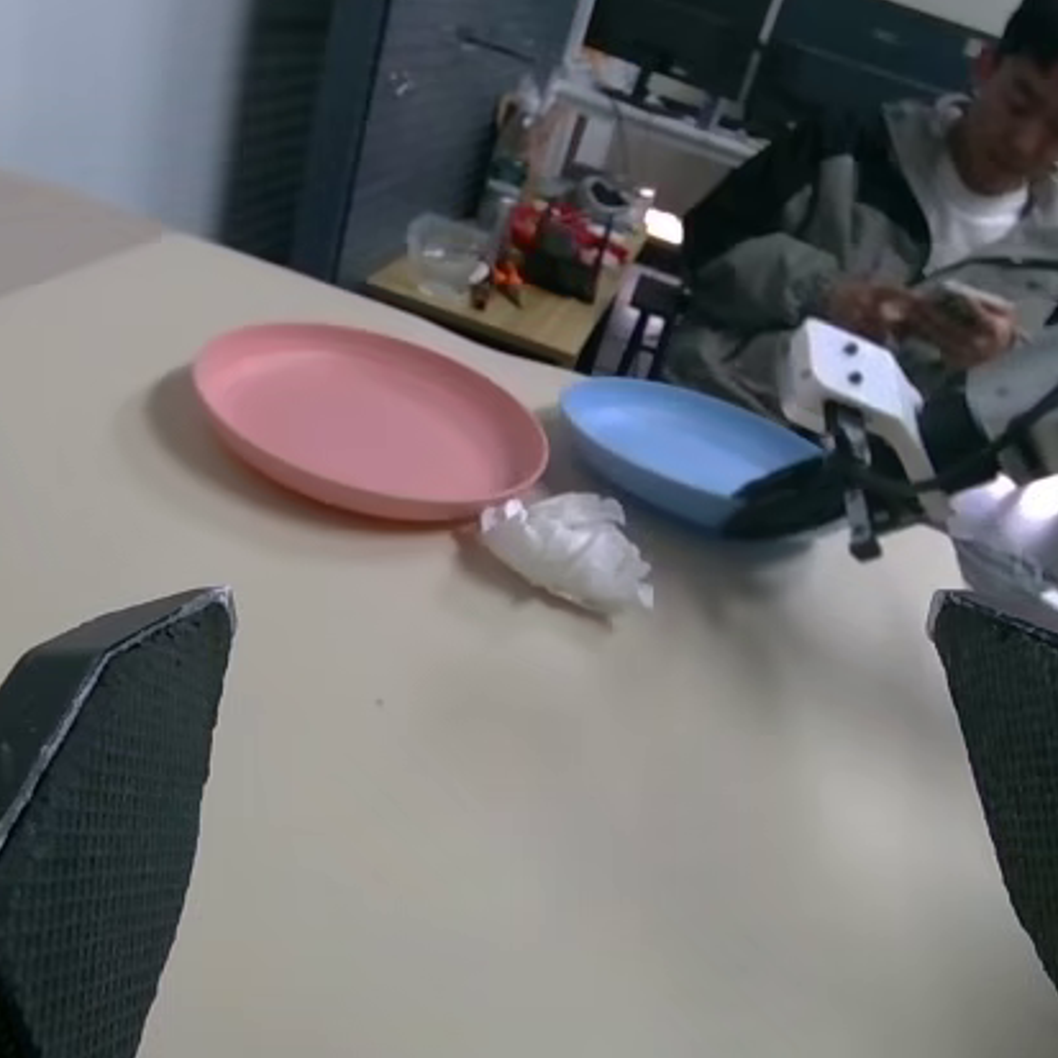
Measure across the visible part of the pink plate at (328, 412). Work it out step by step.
Physical span ≈ 18.4 cm
Endpoints: (194, 377), (543, 470)
Apparent span = sqrt((543 - 194)^2 + (470 - 377)^2) = 361 px
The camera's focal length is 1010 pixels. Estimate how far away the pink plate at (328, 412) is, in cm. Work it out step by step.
Depth = focal length * physical span / apparent span = 1010 * 18.4 / 361 = 51.5 cm
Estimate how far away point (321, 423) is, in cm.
54.0
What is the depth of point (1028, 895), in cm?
8.3
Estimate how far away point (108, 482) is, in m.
0.45
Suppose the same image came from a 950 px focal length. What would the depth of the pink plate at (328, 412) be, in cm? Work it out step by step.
Depth = focal length * physical span / apparent span = 950 * 18.4 / 361 = 48.4 cm
